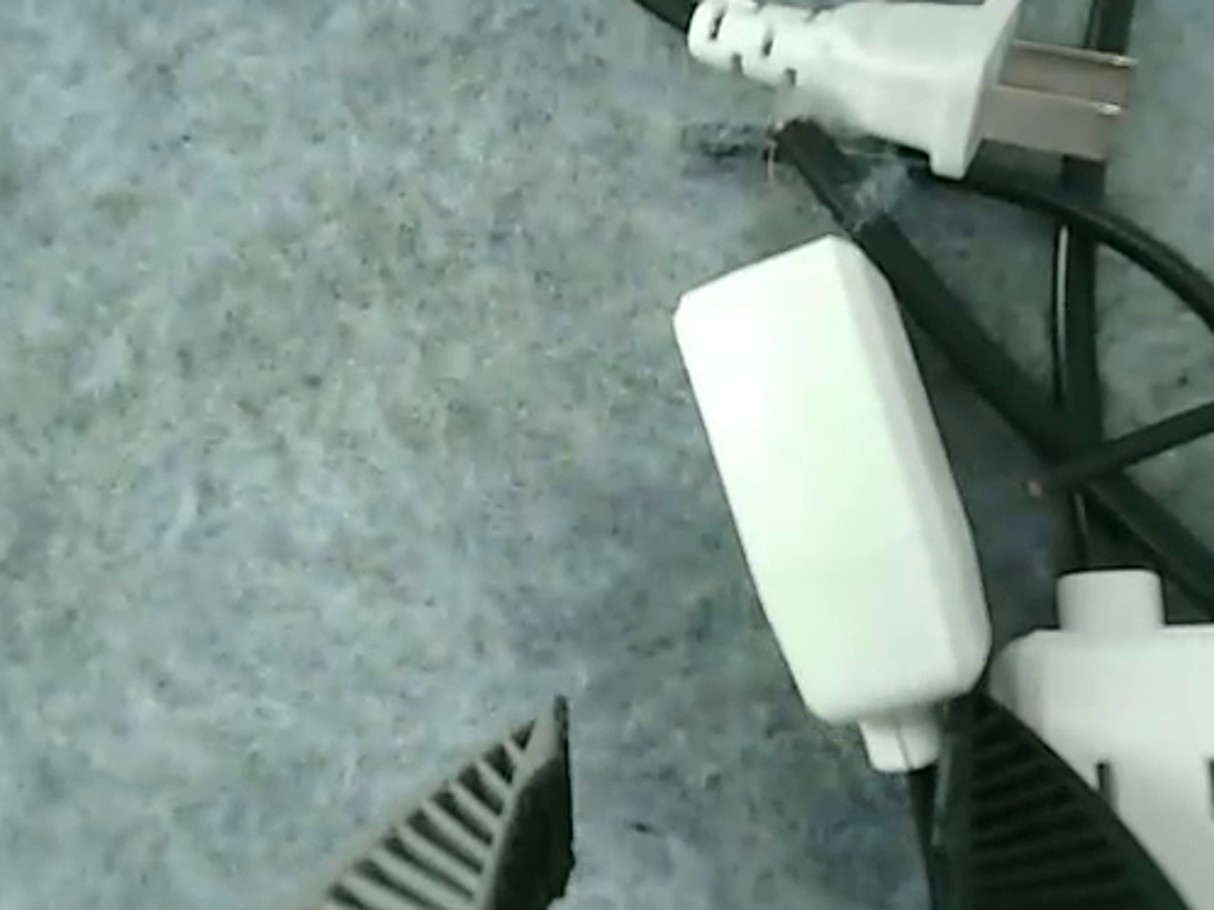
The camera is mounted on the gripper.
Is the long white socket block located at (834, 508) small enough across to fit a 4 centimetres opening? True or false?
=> true
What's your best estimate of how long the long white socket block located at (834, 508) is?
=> Roughly 5.8 centimetres at its longest.
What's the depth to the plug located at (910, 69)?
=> Somewhere near 12.6 centimetres.
